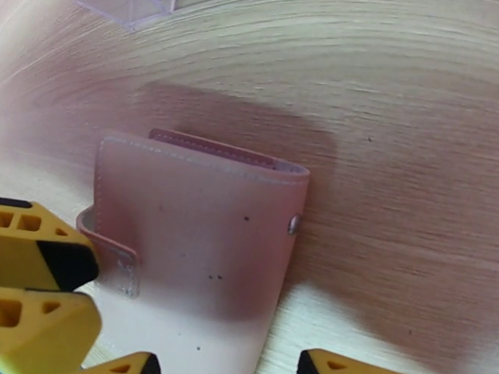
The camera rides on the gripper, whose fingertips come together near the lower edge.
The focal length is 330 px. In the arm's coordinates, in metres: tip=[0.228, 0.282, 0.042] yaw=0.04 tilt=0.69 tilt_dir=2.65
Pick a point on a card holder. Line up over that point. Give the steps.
Card holder: pixel (199, 257)
Going straight down, the gripper lands at: (286, 319)
Offset right in the image ≈ -0.020 m
Offset up in the image ≈ 0.029 m
Image right, in the arm's axes = (cos(yaw), sin(yaw)) = (cos(0.04), sin(0.04)) = (0.999, 0.040)
Image up, in the arm's axes = (-sin(yaw), cos(yaw)) = (-0.040, 0.999)
Move = offset right * image right + offset up * image up = -0.020 * (0.999, 0.040) + 0.029 * (-0.040, 0.999) = (-0.021, 0.028) m
Target = tip + move = (0.228, 0.282) + (-0.021, 0.028) = (0.207, 0.310) m
Length of the move = sqrt((-0.021)^2 + 0.028^2) = 0.035 m
Lined up already (within 0.02 m)? 0.035 >= 0.02, so no
